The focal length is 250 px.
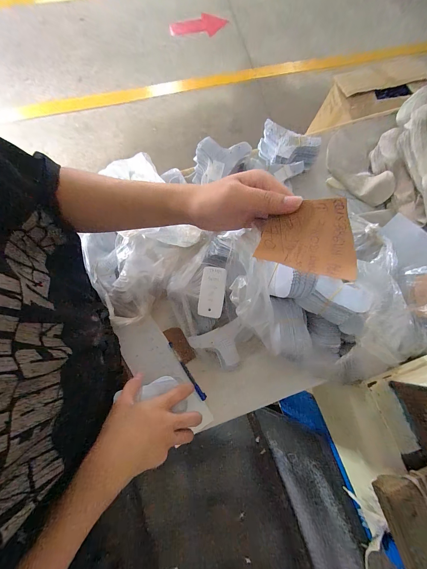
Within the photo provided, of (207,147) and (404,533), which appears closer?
(404,533)

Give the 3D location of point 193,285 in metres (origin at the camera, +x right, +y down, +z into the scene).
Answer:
(-0.043, 0.004, 0.538)

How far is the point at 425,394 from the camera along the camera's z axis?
35.8cm

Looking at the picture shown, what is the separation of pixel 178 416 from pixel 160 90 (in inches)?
87.55

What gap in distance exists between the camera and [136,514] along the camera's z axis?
99.5 cm

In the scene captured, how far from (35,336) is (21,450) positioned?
10.6 cm

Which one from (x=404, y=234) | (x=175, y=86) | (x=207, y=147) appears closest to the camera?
(x=207, y=147)

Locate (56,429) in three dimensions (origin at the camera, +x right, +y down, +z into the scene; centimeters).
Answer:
(-18.4, 17.0, 28.7)

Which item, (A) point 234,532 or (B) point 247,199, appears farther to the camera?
(A) point 234,532

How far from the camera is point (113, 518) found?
968 millimetres

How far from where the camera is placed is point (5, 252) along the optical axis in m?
0.26

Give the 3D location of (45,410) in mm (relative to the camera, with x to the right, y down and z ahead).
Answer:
(-177, 133, 260)

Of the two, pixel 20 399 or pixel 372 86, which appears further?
pixel 372 86

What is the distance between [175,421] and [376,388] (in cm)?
34.4

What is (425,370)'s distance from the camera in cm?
41.1

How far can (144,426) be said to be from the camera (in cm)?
32.1

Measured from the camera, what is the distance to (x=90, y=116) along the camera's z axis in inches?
70.82

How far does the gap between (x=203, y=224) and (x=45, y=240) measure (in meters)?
0.19

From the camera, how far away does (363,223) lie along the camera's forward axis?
22.28 inches

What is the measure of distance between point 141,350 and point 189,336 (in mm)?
115

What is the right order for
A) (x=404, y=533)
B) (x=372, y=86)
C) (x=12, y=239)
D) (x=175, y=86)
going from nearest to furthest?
(x=12, y=239) < (x=404, y=533) < (x=372, y=86) < (x=175, y=86)

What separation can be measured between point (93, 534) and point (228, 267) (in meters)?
1.16

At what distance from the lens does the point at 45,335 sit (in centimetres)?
27.6
